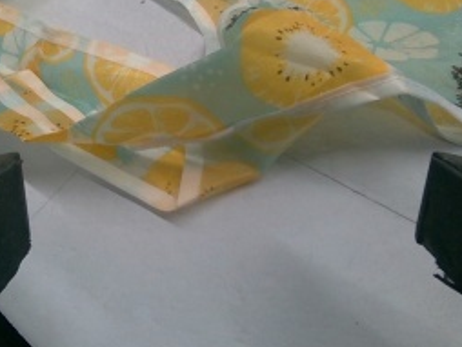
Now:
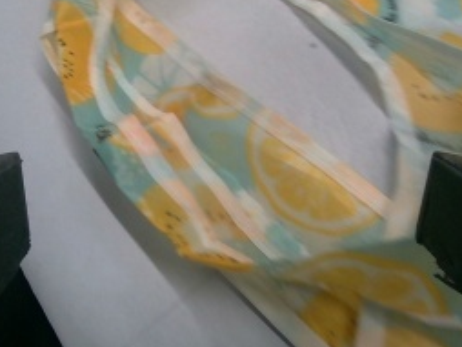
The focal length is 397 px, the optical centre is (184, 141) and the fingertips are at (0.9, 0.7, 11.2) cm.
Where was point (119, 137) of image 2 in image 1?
out of view
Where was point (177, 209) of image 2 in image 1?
[24, 118]
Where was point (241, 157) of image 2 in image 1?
[85, 84]
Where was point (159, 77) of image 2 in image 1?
[15, 47]
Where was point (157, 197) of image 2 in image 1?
[7, 115]
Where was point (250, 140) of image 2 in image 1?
[87, 69]
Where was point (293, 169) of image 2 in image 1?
[120, 77]
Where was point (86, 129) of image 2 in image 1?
out of view
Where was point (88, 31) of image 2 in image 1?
out of view
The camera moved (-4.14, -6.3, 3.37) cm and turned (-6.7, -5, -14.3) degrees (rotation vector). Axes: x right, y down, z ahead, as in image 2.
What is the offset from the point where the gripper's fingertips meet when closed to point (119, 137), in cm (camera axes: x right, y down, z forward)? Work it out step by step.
Same point in image 1: out of view, so can't triangulate
Depth ≈ 13.9 cm
Right of the camera = (x − centre x) × depth / focal length = (119 − 184) × 13.9 / 397 = -2.3 cm
Down from the camera = (y − centre y) × depth / focal length = (137 − 141) × 13.9 / 397 = -0.1 cm
From the fingertips = (right, down, depth) − fingertips = (-2.3, -0.1, 13.9) − (0.9, 0.7, 11.2) = (-3.2, -0.8, 2.7) cm
Between the fingers? no
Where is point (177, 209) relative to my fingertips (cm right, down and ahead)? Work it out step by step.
Same point in image 1: (24, 118)
Lens distortion: small
With the camera's turn undone = (24, 118) rotated by (6.7, 5, 14.3) degrees = (76, 38)
Shift in y = 38 − 209 = -171 px
Pixels from centre = 38 − 141 = -103 px
Depth = (focal length × move down − pixels from centre × move ahead) / shift = (397 × (-6.3) − (-103) × 3.37) / (-171) = (-2501.1 − (-347.11)) / (-171) = -2153.99 / (-171) = 12.6 cm
Right of the camera = (x − centre x) × depth / focal length = (177 − 184) × 12.6 / 397 = -0.2 cm
Down from the camera = (y − centre y) × depth / focal length = (209 − 141) × 12.6 / 397 = 2.2 cm
From the fingertips = (right, down, depth) − fingertips = (-0.2, 2.2, 12.6) − (0.9, 0.7, 11.2) = (-1.1, 1.5, 1.4) cm
Between the fingers? no
